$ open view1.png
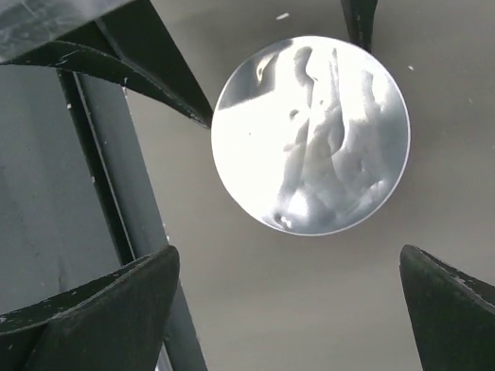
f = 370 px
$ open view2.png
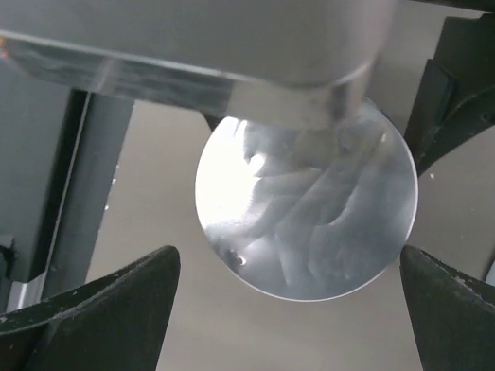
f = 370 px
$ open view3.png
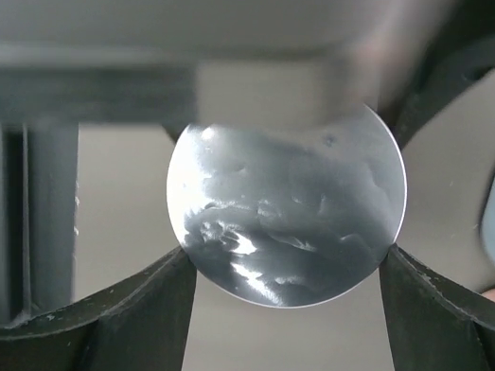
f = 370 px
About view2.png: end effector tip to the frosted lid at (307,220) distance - 0.7 in
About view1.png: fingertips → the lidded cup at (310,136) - 2.0 in
